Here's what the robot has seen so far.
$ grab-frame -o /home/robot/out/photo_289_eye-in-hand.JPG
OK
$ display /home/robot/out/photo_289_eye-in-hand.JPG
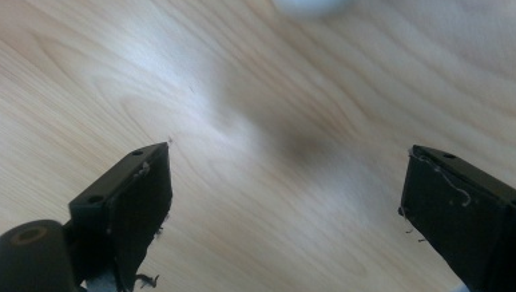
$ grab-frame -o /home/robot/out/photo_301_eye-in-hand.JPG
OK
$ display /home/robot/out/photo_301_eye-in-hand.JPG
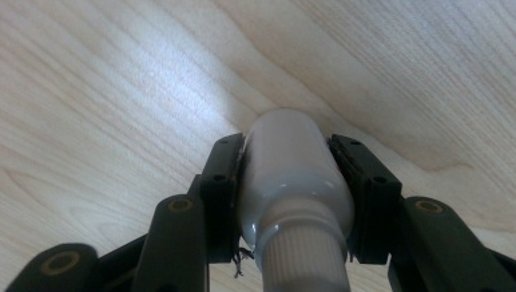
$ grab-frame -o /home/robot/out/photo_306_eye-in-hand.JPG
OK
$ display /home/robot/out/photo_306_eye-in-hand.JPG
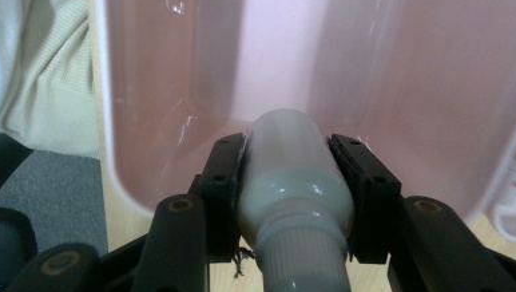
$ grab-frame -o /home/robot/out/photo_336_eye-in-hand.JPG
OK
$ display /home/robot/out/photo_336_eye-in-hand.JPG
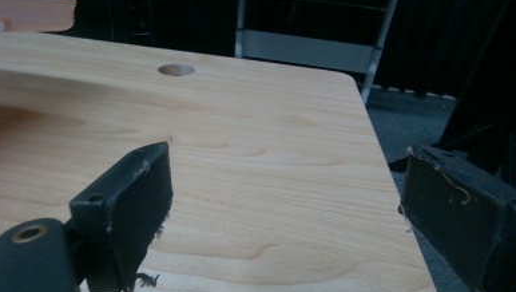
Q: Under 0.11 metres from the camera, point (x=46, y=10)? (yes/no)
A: No
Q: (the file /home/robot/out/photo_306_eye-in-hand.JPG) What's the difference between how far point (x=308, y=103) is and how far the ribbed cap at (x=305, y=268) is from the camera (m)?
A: 0.173 metres
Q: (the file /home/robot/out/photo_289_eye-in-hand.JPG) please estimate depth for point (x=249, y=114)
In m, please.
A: 0.135 metres
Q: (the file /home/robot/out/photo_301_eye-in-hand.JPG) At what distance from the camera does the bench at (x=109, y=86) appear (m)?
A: 0.112 metres
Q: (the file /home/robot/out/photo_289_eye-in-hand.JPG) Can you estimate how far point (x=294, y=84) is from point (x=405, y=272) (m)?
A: 0.119 metres
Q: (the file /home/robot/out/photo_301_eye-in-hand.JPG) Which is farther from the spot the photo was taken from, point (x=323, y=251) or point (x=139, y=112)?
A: Point (x=139, y=112)
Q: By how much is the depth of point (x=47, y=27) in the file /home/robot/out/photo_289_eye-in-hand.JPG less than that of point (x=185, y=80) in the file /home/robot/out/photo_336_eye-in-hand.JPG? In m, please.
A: 0.237 metres
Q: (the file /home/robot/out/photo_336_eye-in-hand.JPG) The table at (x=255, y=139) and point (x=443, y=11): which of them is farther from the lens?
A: Point (x=443, y=11)
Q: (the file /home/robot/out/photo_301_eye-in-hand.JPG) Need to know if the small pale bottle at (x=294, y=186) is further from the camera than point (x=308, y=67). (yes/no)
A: No
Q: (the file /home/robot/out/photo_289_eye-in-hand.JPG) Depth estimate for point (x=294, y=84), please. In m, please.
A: 0.128 metres
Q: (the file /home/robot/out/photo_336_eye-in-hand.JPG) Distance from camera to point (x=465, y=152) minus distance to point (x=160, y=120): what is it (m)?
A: 0.837 metres
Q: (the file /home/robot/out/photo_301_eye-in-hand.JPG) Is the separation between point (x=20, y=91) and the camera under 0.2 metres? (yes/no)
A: Yes
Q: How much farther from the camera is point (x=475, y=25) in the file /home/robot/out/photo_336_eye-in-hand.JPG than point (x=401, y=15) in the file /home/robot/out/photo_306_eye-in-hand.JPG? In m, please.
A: 1.359 metres
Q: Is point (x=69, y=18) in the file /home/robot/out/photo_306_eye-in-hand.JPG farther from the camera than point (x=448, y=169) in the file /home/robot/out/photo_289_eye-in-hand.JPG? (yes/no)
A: Yes
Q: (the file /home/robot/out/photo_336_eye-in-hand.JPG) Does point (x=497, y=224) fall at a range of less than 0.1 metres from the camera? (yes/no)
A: Yes
